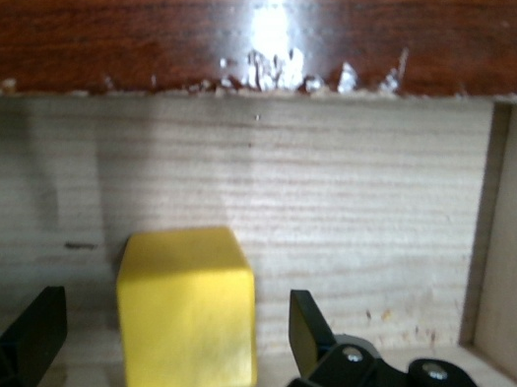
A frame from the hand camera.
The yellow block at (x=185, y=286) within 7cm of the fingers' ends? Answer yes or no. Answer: Yes.
